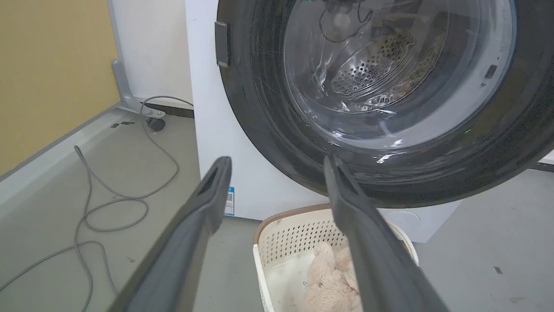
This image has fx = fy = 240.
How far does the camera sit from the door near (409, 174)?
43.7 cm
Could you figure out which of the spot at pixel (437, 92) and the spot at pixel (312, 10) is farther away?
The spot at pixel (437, 92)
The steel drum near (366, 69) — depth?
41.5 cm
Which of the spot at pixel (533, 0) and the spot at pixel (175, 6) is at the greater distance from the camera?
The spot at pixel (175, 6)
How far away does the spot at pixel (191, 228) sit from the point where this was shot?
7.2 cm
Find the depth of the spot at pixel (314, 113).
45.5 cm
